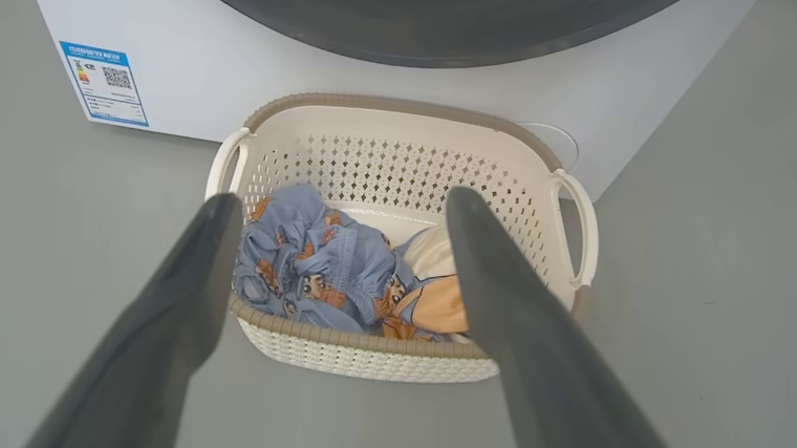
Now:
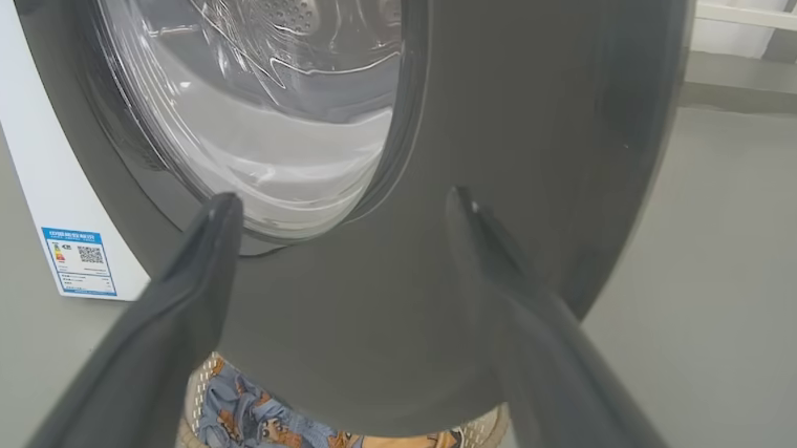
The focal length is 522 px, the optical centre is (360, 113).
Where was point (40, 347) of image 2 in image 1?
[67, 171]
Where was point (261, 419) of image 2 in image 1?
[303, 273]
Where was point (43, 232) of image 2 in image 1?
[62, 47]
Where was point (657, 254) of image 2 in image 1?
[748, 138]
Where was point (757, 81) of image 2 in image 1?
out of view
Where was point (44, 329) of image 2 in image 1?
[71, 153]
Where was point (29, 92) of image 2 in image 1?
out of view
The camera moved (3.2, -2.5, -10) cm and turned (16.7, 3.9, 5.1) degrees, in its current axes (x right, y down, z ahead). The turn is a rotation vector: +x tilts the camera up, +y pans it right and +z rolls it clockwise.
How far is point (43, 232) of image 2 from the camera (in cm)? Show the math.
Same point in image 1: (62, 47)
Lens distortion: small
Without the rotation = (62, 47) rotated by (-16.7, -3.9, -5.1) degrees = (10, 231)
Disparity in x = 10 − 43 = -33 px
Pixels from centre = 10 − 360 = -350 px
Depth = (focal length × move right − pixels from centre × move ahead) ÷ disparity = (522 × 3.2 − (-350) × (-10)) ÷ (-33) = (1670.4 − 3500) ÷ (-33) = -1829.6 ÷ (-33) = 55.4 cm
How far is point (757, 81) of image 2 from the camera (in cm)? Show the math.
Same point in image 1: out of view, so can't triangulate
Depth by eye ≈ 131.9 cm
